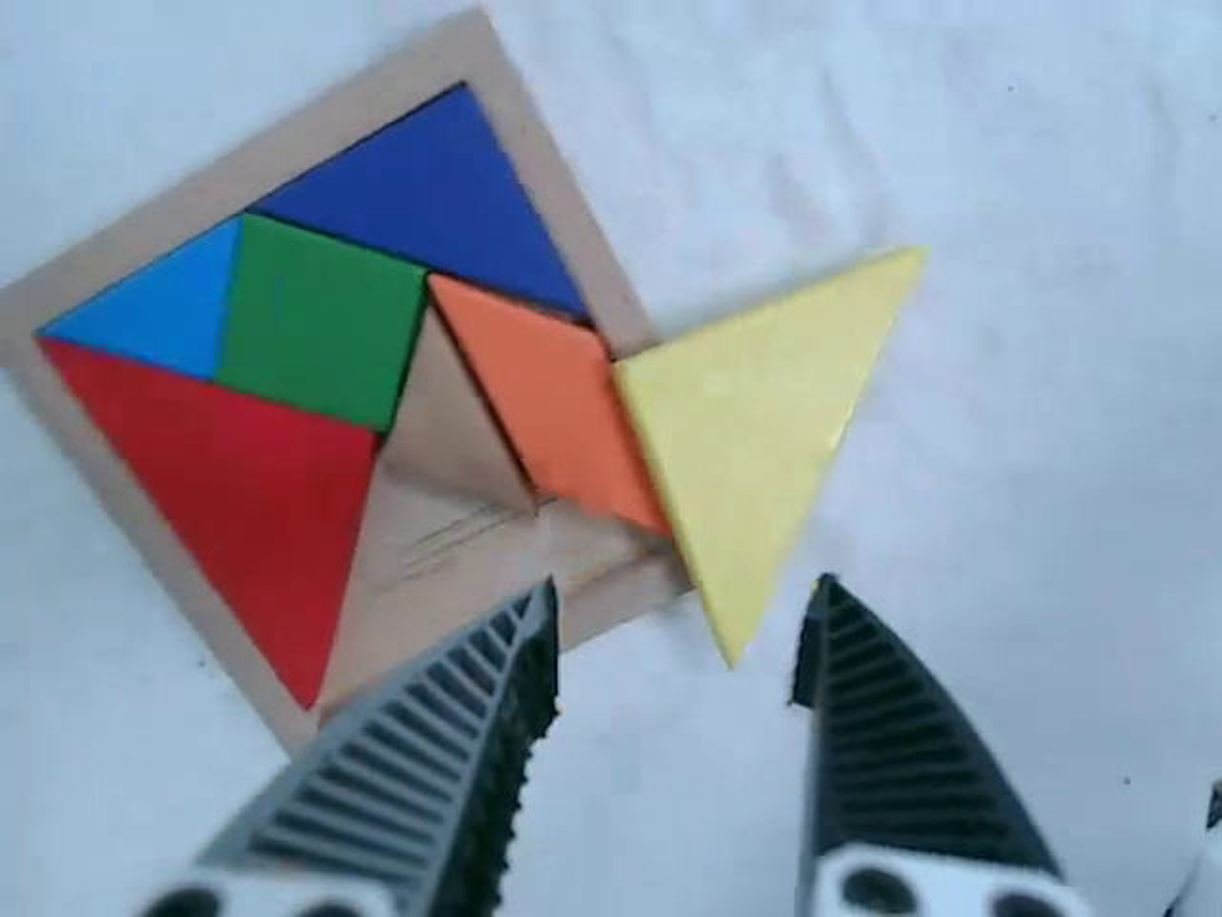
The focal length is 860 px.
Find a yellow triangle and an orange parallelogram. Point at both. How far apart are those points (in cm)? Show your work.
Yellow triangle: pixel (764, 440), depth ≈ 17.4 cm
Orange parallelogram: pixel (556, 402), depth ≈ 17.2 cm
Difference in the image plane ≈ 4.3 cm
Depth difference = 17.4 − 17.2 = 0.2 cm
Straight-line distance = √(difference in the image plane² + depth difference²) = √(4.3² + 0.2²) = 4.3 cm
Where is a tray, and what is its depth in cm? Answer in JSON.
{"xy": [327, 134], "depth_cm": 16.8}
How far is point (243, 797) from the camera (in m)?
0.209
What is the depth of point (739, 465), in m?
0.175
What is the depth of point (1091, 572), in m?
0.192
